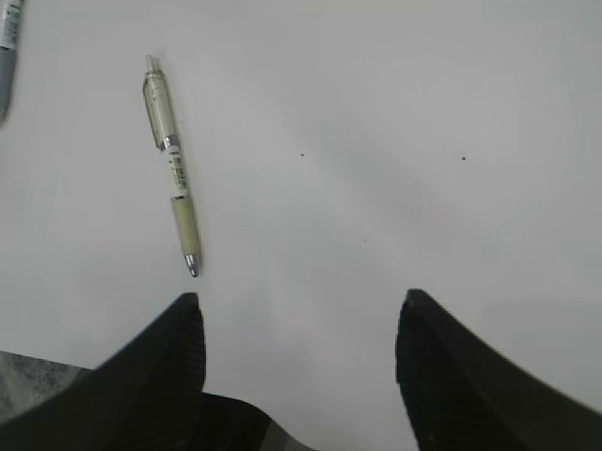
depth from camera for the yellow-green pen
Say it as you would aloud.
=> thirty-one centimetres
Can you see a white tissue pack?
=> no
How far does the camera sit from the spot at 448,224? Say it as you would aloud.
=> thirty centimetres
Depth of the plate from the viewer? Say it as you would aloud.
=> plate not found
